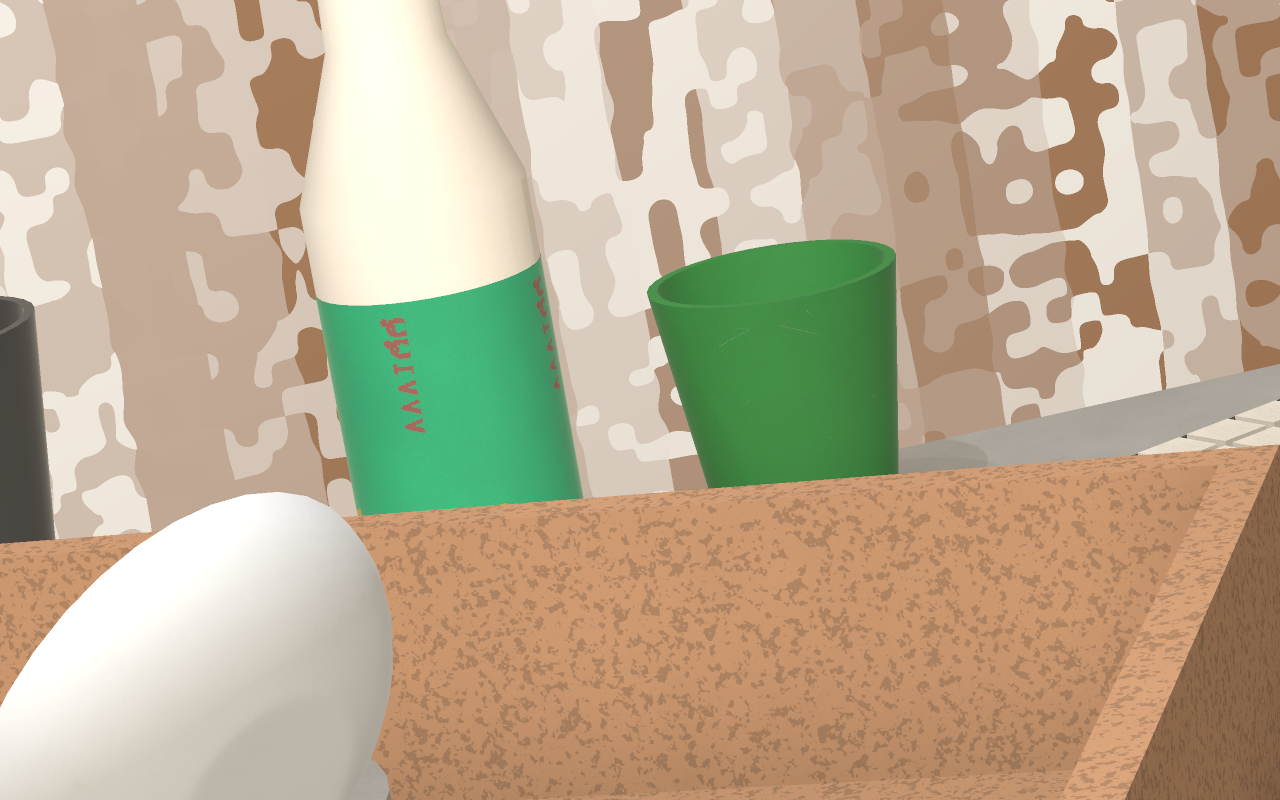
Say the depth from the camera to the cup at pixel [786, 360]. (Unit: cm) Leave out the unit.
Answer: 112.0
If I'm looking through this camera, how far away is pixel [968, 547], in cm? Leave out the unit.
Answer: 93.2
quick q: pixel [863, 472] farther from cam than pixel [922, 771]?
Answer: yes
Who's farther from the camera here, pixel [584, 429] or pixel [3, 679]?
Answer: pixel [584, 429]
